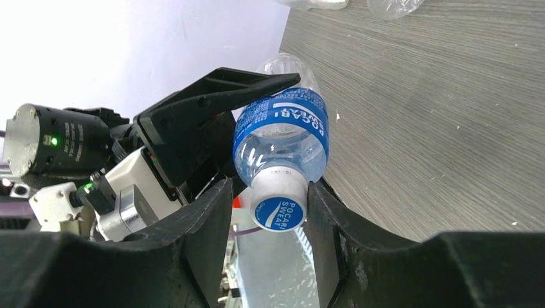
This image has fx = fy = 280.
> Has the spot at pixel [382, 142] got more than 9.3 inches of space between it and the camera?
yes
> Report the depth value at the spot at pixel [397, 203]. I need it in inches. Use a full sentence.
The camera is separated from the spot at pixel [397, 203] by 12.8 inches.
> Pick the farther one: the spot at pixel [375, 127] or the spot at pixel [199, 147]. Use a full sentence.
From the camera's viewpoint, the farther of the spot at pixel [375, 127] and the spot at pixel [199, 147] is the spot at pixel [375, 127].
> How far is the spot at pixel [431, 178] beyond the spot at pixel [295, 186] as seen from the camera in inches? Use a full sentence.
The depth offset of the spot at pixel [431, 178] relative to the spot at pixel [295, 186] is 5.9 inches.
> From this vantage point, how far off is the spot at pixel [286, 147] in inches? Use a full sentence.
The image puts the spot at pixel [286, 147] at a depth of 6.5 inches.
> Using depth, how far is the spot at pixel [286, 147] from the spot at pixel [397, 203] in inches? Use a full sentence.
distance from the spot at pixel [286, 147] to the spot at pixel [397, 203] is roughly 8.7 inches
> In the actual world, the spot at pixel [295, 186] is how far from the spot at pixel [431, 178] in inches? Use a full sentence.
A string stretched from the spot at pixel [295, 186] to the spot at pixel [431, 178] would measure 8.5 inches.
